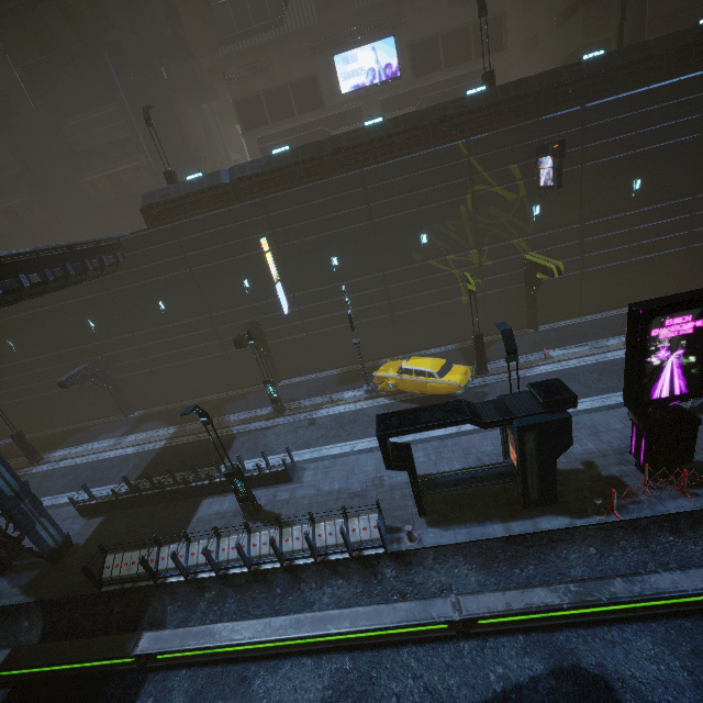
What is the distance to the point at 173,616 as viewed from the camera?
40.0 feet

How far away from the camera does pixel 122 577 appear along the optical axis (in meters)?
12.9

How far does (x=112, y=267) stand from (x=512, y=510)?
24567 millimetres

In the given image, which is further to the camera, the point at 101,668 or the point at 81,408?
the point at 81,408

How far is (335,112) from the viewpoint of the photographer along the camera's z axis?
31672 millimetres

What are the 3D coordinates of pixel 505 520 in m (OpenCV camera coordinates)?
(5.03, 5.49, 11.45)

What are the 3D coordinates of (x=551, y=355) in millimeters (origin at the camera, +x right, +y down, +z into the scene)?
(11264, 216, 19750)

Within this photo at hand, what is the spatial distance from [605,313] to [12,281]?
1257 inches

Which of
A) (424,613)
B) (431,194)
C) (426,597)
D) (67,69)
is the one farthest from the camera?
(67,69)

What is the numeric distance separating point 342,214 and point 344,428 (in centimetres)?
1249

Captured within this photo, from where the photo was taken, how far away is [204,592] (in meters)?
12.3

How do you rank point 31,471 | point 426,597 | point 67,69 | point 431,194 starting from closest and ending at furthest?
point 426,597, point 431,194, point 31,471, point 67,69

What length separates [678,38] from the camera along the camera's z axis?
17859 mm

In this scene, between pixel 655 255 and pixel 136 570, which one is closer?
pixel 136 570

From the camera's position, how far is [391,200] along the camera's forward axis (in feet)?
67.5

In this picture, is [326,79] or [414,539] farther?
[326,79]

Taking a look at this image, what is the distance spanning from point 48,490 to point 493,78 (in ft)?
114

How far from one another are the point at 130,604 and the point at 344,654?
817 cm

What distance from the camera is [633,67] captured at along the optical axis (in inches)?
715

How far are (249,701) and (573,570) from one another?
9.92 m

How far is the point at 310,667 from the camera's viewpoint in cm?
1005

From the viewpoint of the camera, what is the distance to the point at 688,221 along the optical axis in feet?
67.1

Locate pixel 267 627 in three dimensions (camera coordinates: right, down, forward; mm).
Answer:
(-2538, 8344, 10617)
